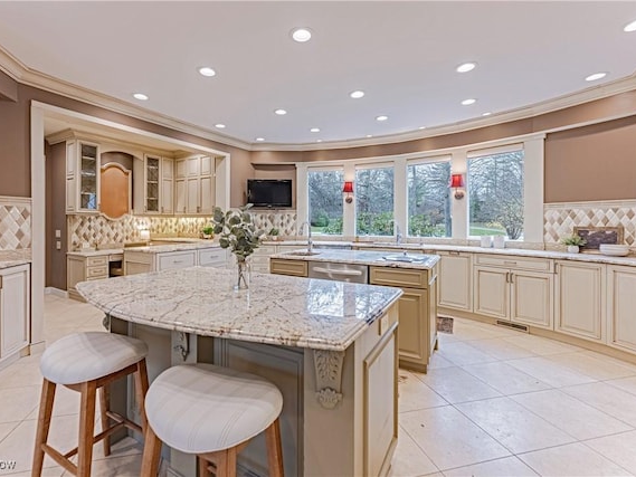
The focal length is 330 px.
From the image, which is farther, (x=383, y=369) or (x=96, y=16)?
(x=96, y=16)

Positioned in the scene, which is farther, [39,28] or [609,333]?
[609,333]

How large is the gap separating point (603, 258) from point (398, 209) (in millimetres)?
2960

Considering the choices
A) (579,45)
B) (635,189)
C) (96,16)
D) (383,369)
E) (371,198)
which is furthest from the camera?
(371,198)

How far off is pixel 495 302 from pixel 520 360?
1097 millimetres

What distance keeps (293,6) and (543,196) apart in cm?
388

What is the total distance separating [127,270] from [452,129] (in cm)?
537

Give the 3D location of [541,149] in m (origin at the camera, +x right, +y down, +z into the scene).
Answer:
(2.88, -1.16, 4.31)

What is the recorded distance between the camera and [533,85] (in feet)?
11.8

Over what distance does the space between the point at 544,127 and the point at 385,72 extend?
2.44 meters

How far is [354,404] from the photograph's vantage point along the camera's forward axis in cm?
120

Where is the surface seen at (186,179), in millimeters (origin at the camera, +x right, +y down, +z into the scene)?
(-2620, -1174, 6444)

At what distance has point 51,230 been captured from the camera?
18.5 ft

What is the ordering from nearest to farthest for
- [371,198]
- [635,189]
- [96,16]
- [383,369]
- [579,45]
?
[383,369] → [96,16] → [579,45] → [635,189] → [371,198]

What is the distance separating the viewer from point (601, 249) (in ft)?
12.0

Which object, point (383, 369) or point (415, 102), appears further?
point (415, 102)

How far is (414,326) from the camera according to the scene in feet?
9.33

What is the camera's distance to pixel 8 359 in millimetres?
2898

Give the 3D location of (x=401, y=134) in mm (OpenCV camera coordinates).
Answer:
(1419, -1770, 5624)

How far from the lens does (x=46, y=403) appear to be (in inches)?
60.4

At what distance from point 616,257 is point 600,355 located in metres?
1.00

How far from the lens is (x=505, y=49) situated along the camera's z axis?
9.31 feet

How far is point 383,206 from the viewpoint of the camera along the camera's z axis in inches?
239
